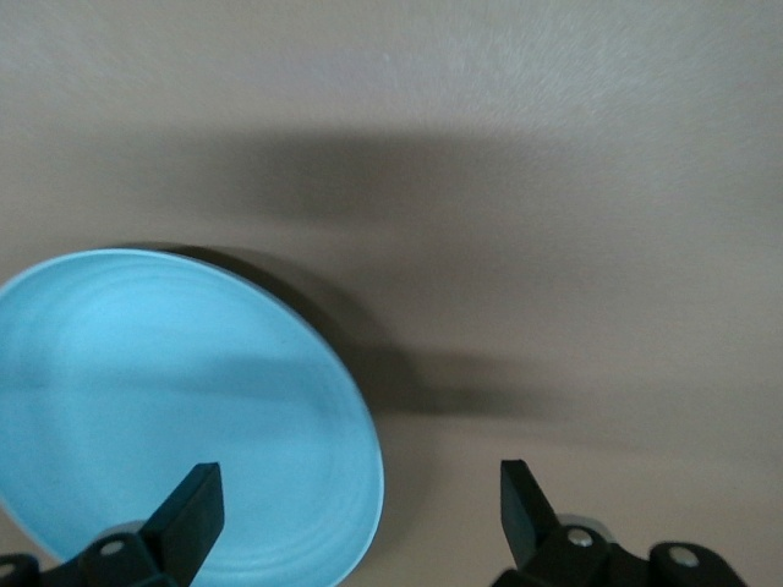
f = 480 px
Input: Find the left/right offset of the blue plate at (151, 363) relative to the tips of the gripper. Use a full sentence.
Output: Lining my fingers up with the blue plate takes a sideways move of 103 mm to the left.
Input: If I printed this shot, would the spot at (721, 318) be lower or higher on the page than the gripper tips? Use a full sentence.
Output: In the shot, the spot at (721, 318) appears higher than the gripper tips.
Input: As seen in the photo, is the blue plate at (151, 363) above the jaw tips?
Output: Yes.
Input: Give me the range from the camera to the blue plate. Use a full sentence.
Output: The distance from the camera to the blue plate is 221 mm.
